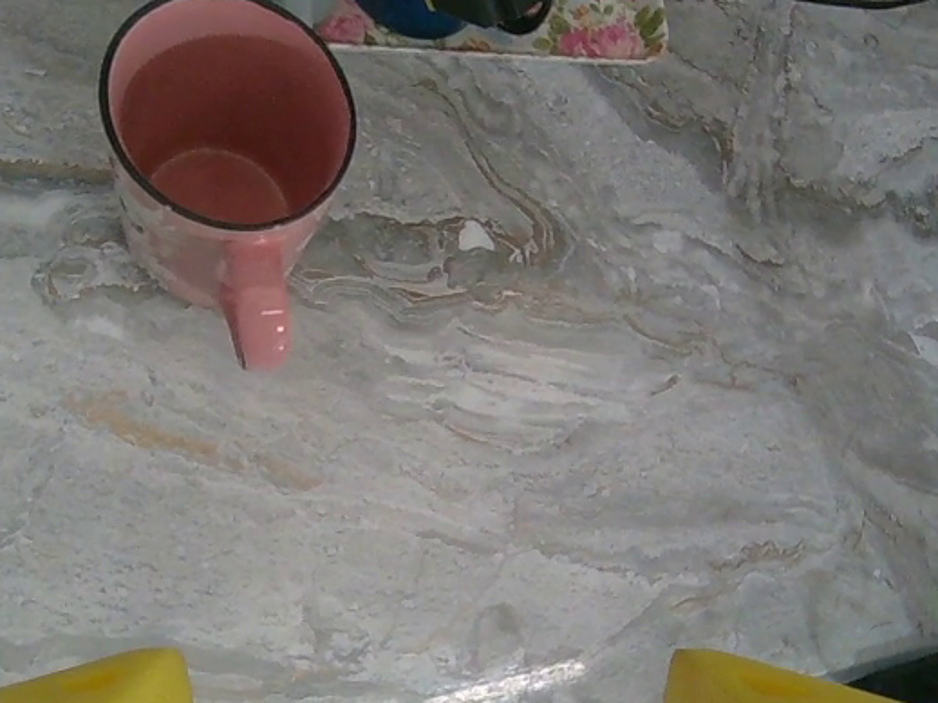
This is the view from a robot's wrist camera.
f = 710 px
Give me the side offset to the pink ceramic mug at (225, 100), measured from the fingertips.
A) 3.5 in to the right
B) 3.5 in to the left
B
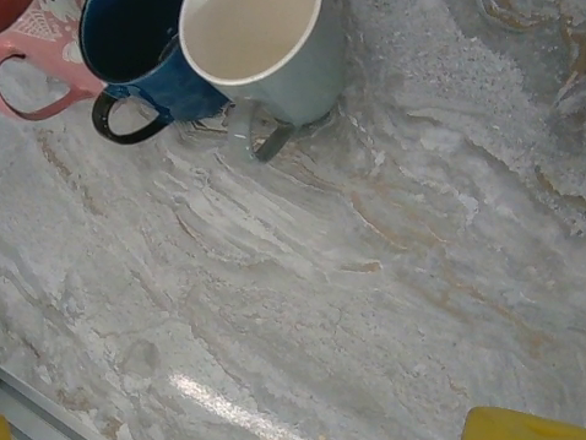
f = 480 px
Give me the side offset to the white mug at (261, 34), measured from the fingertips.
0.7 in to the right
